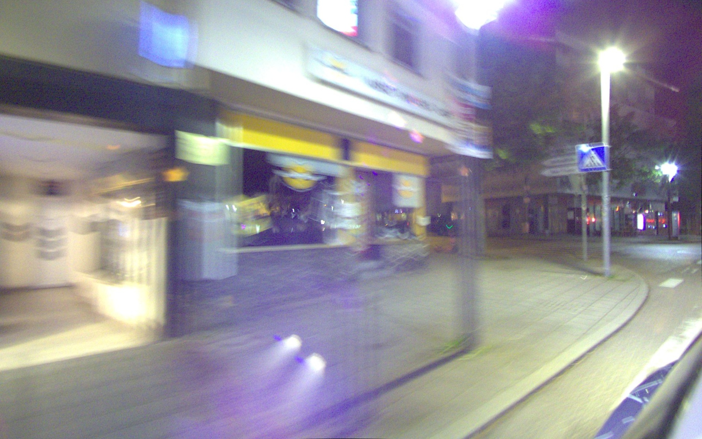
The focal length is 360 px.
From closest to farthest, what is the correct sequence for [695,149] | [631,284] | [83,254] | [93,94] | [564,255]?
[93,94]
[631,284]
[83,254]
[564,255]
[695,149]

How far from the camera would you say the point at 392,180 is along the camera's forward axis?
440 inches

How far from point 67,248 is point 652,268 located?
50.6 feet

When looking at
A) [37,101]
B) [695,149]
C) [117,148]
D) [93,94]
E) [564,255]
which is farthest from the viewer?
[695,149]

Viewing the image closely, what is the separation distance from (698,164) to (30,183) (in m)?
42.0

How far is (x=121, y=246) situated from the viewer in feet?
18.9

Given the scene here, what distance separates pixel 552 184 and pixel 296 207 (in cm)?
2094

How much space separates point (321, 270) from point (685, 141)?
38030 mm

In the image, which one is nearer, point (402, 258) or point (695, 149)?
point (402, 258)

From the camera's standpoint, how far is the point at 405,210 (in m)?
10.8

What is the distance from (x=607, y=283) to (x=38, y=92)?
979 centimetres

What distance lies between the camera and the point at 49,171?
303 inches

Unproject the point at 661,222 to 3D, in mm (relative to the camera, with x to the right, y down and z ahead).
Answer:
(30730, 687, 35438)

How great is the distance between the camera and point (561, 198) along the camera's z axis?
29367 millimetres

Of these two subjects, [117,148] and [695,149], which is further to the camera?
[695,149]

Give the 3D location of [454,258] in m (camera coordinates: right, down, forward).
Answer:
(3.65, 1.39, 12.28)

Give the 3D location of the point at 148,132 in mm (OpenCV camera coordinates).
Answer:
(-2461, -994, 4511)

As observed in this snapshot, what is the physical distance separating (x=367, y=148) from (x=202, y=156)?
400 centimetres

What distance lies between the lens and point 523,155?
1316 centimetres

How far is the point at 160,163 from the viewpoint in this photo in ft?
14.8

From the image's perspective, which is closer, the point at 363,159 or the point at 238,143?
the point at 238,143

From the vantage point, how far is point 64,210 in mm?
8755

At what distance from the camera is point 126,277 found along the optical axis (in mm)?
5439
